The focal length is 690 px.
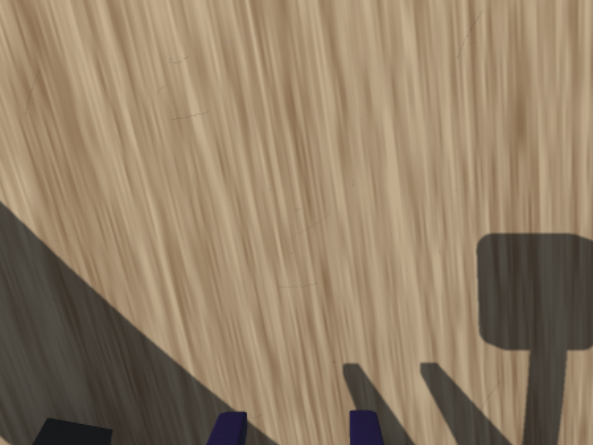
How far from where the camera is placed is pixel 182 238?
11.57 inches

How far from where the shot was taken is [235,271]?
11.78 inches

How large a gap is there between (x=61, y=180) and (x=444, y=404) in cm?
19.7

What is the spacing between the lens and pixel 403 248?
0.957 ft

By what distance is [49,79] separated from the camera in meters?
0.27

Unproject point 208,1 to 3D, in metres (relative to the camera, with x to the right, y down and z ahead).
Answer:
(-0.032, -0.080, 0.255)

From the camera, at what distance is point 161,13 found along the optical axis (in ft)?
0.85

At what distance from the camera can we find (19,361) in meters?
0.32

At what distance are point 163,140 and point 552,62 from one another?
0.15 metres

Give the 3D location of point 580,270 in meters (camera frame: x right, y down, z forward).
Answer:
(0.122, 0.021, 0.293)

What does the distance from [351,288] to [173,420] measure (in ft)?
0.36

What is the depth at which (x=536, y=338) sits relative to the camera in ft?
1.01

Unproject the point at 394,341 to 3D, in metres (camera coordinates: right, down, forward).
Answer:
(0.044, 0.053, 0.310)

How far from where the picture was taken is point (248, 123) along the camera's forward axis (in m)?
0.27

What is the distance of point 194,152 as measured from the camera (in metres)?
0.28
